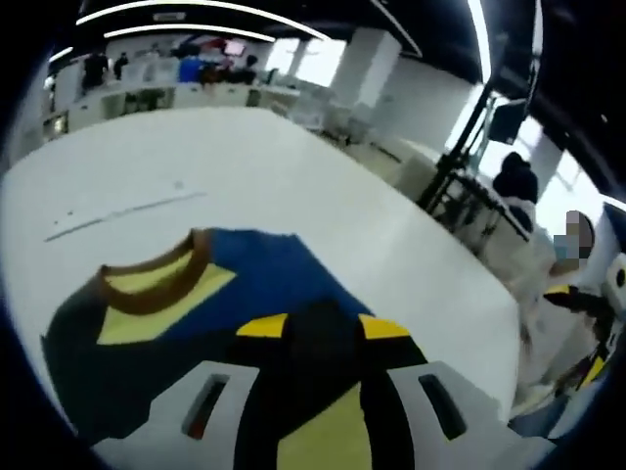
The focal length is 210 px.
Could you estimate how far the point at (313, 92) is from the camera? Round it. 1.8 meters.
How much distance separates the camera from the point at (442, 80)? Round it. 2.9 meters.
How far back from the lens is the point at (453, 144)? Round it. 3.3 meters.
